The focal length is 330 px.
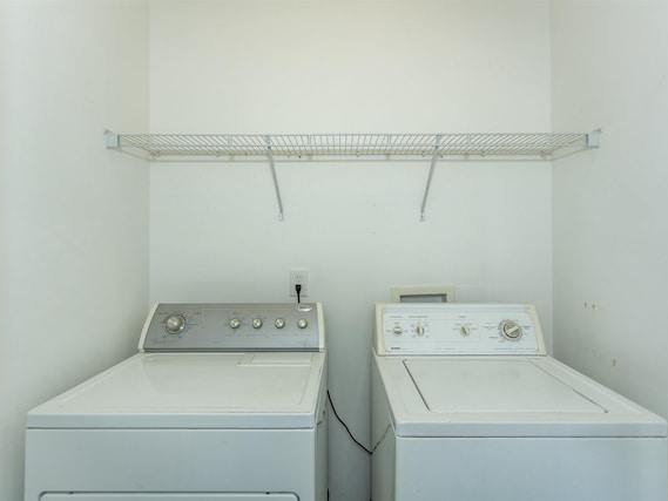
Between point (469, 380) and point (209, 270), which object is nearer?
point (469, 380)

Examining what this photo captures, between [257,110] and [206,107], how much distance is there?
9.7 inches

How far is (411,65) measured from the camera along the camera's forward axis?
5.10 feet

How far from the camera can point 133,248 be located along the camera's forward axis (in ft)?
4.82

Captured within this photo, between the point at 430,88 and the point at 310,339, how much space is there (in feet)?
4.21

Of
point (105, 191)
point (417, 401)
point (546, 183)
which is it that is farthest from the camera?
point (546, 183)

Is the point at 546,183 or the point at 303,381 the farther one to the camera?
the point at 546,183

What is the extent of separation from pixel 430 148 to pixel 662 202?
2.82 feet

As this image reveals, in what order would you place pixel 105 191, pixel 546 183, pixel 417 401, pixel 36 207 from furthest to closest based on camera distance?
pixel 546 183 → pixel 105 191 → pixel 36 207 → pixel 417 401

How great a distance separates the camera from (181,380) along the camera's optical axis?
3.38 ft

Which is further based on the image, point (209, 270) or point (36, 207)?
point (209, 270)

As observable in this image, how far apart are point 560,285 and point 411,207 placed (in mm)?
777

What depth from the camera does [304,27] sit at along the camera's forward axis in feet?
5.13

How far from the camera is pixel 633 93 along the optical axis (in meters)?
1.04

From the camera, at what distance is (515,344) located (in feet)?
4.09

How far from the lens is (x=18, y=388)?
3.09 ft

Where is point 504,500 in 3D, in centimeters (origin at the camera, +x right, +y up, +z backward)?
(38, -56, -72)

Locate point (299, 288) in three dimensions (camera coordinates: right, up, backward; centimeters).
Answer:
(-16, -18, -154)

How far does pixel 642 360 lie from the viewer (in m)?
1.01

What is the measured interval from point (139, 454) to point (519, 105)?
6.38ft

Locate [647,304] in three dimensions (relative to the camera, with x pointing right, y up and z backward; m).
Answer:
(0.99, -0.17, -0.99)

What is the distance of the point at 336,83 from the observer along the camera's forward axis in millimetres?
1560

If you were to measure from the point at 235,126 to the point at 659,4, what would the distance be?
158cm
